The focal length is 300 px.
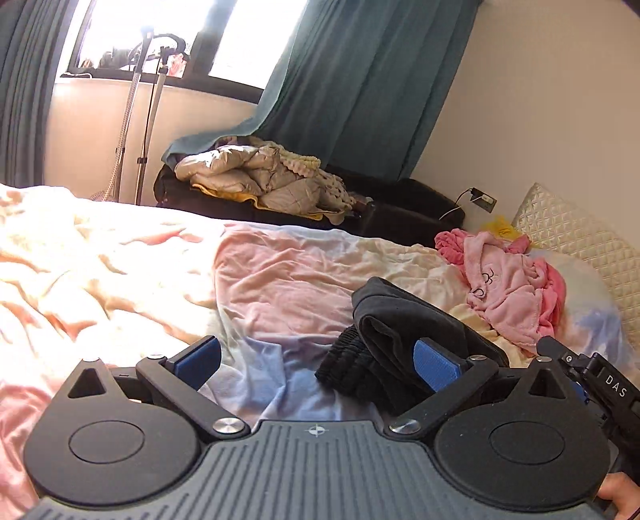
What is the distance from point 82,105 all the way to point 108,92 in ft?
0.56

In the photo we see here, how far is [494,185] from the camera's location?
4.684 ft

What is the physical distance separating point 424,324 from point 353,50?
169.7 cm

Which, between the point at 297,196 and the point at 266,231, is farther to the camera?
the point at 297,196

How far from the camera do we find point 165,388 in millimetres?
75

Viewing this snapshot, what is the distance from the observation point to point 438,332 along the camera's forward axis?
0.29 meters

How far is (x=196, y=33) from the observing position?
3.942 feet

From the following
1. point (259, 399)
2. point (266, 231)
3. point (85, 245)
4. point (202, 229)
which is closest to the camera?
point (259, 399)

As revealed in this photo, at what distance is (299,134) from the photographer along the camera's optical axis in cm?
158.9

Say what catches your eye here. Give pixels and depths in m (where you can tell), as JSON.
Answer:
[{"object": "black garment", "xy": [404, 332], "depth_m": 0.289}, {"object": "dark sofa", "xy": [400, 207]}, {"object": "bed sheet", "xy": [120, 272], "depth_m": 0.333}]

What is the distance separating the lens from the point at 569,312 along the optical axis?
63.1 cm

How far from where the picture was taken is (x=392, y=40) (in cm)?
139.0

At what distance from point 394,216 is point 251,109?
985 mm

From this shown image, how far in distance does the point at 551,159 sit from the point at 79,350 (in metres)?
1.79

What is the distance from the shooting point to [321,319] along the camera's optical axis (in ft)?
1.48

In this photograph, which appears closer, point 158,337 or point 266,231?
point 158,337

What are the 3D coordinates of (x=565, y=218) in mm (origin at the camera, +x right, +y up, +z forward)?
(1116, 222, 983)

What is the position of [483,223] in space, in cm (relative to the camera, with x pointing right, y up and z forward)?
(93.1, 24.7, 147.8)
